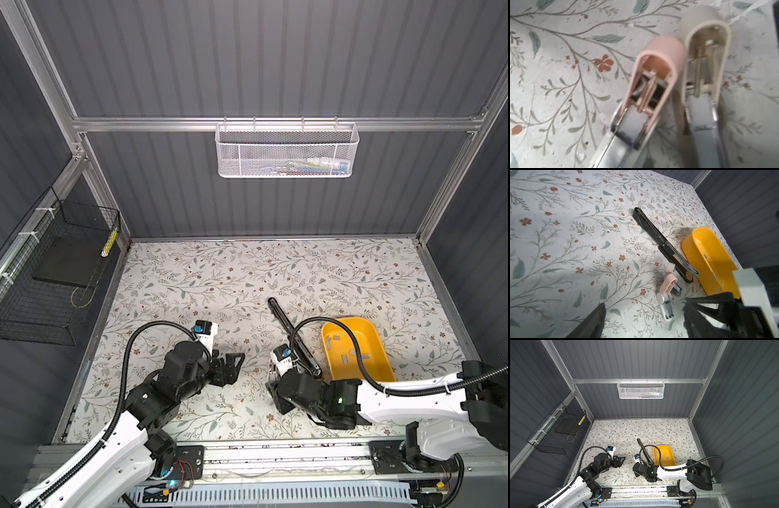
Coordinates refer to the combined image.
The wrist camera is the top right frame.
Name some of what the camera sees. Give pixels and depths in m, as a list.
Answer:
- pink stapler [632,126]: 0.149 m
- cream stapler [705,106]: 0.148 m

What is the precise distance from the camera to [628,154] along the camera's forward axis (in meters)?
0.15

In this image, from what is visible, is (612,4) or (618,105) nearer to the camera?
(618,105)

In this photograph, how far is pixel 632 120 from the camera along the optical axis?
0.489ft

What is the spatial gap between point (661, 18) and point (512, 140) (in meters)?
0.16

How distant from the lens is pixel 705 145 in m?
0.15

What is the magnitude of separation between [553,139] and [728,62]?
0.485 ft

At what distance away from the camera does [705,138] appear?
0.15 m

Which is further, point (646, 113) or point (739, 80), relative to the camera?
point (739, 80)

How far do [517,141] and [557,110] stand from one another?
41 millimetres

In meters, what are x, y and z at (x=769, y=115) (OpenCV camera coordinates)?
(0.082, 0.019, 0.169)

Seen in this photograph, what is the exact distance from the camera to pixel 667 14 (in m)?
0.18

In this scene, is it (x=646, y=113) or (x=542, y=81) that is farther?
(x=542, y=81)

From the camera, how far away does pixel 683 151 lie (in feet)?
0.52

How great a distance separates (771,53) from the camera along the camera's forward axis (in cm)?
17.8

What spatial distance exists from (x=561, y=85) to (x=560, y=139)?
42 millimetres

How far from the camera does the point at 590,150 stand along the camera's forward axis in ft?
0.53

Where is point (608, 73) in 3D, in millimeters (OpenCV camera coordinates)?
(-32, -8, 174)
